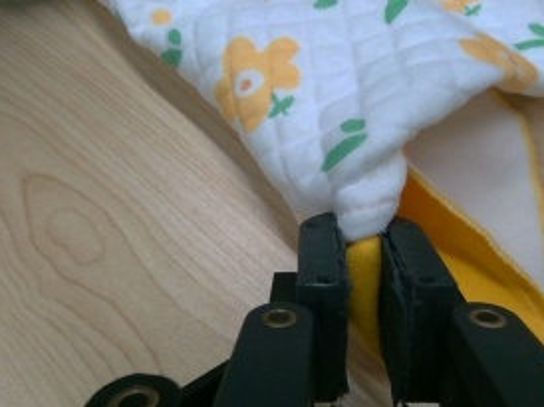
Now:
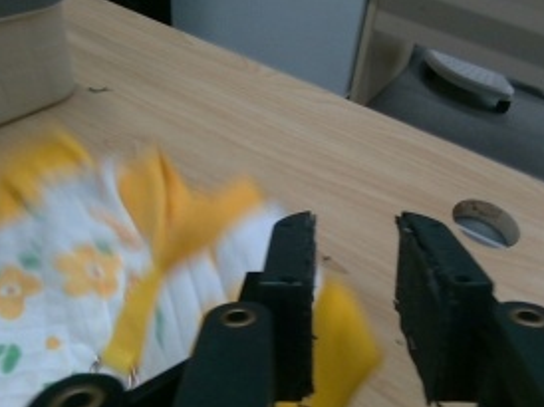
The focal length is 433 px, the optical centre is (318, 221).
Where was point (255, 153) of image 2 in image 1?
out of view
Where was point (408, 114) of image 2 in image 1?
out of view
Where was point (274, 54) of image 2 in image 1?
out of view
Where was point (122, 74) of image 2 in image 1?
out of view
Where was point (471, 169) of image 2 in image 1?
out of view
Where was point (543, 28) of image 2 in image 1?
out of view
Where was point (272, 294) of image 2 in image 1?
on the gripper
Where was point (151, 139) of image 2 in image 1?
out of view
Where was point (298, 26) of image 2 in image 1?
out of view
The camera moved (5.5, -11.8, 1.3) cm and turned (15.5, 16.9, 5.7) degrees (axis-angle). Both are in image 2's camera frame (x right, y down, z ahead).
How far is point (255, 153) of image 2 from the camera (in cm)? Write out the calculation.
Same point in image 1: out of view, so can't triangulate
Depth by eye ~ 32.8 cm
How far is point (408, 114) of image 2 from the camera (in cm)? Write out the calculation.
Same point in image 1: out of view, so can't triangulate
Depth by eye ~ 154.3 cm
